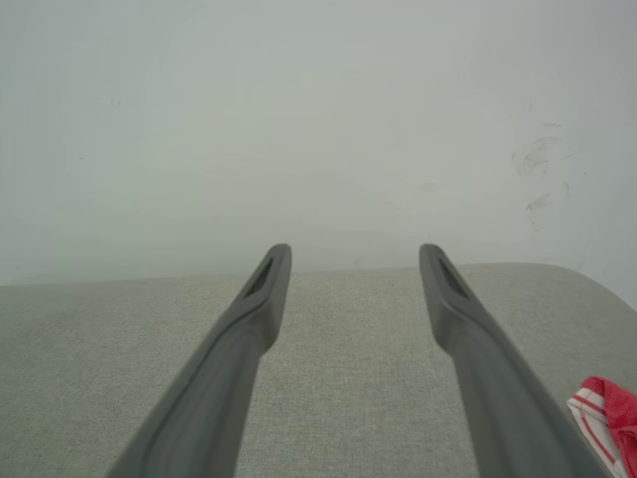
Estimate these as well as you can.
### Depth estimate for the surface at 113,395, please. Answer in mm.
About 301 mm from the camera.

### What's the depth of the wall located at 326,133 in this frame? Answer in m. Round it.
Roughly 0.57 m.

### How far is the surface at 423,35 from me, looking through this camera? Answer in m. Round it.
About 0.49 m.

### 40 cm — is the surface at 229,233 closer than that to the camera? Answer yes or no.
No

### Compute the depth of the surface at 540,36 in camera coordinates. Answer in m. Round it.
Close to 0.46 m.

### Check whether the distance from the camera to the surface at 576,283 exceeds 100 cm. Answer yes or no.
No

